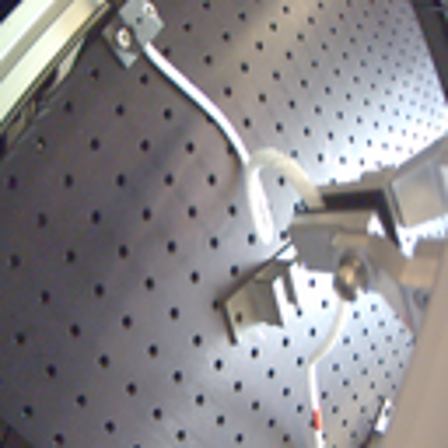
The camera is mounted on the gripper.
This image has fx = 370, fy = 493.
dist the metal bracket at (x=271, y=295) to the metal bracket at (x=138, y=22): 174 millimetres.
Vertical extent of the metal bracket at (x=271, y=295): 28 millimetres.
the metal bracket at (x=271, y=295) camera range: 273 millimetres.
